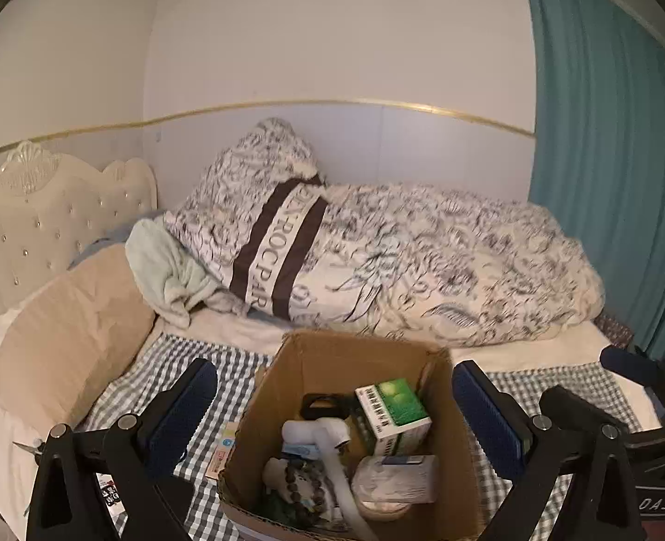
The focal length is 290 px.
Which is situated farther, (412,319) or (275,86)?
(275,86)

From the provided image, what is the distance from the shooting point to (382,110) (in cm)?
107.8

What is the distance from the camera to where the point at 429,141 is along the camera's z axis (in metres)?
1.096

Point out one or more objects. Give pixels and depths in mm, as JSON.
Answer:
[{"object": "patterned pillow", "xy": [270, 259], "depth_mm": 551}, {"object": "cardboard box", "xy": [331, 361], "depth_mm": 406}, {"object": "carton", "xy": [261, 431], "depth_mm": 284}]

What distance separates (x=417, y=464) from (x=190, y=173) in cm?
156.3

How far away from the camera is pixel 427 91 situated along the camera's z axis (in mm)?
1006

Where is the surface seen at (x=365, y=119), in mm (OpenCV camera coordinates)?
(141, -651, 1107)

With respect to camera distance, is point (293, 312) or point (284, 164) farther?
point (284, 164)

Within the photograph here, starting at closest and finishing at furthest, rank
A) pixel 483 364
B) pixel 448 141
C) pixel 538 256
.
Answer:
pixel 483 364, pixel 538 256, pixel 448 141

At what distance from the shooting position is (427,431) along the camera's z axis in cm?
32.9

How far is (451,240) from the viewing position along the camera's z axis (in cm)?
70.8

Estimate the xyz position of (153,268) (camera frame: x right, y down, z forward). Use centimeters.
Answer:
(-42.6, -0.8, 58.8)

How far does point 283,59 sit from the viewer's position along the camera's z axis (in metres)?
1.043

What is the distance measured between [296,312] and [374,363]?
0.693 ft

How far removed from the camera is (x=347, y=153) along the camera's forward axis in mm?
1181

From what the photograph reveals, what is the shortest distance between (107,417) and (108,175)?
124.4cm

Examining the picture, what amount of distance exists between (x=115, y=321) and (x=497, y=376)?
798 millimetres

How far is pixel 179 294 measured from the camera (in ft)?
1.927
